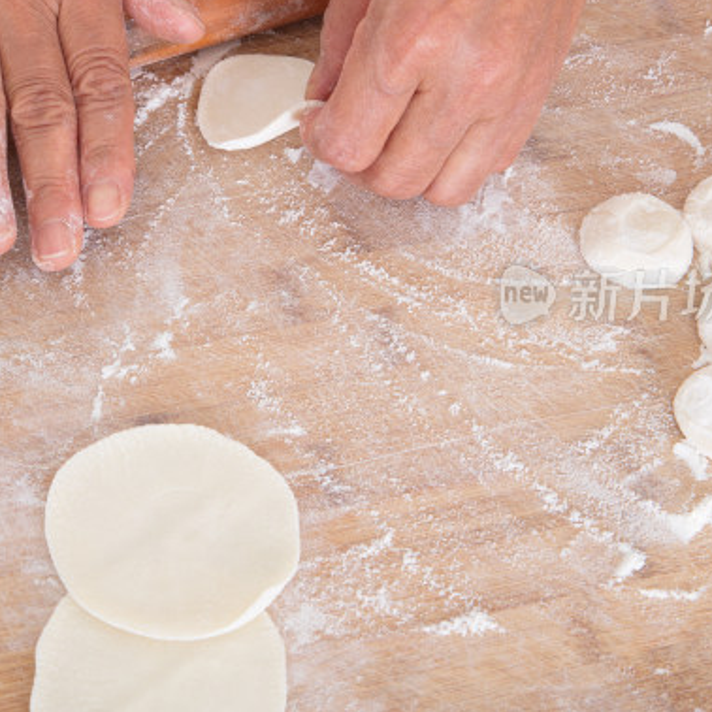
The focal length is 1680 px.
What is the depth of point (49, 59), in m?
0.463
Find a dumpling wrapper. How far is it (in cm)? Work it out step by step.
Position in the image: (253, 100)
Endpoints: (196, 125), (313, 66)
Size in pixels = √((313 − 196)² + (125 − 66)²) = 131 px
Actual size ≈ 3.8 cm
Depth = focal length × actual size / size in pixels = 1680 × 3.8 / 131 = 48.7 cm
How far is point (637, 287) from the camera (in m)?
0.461
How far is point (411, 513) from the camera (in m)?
0.424
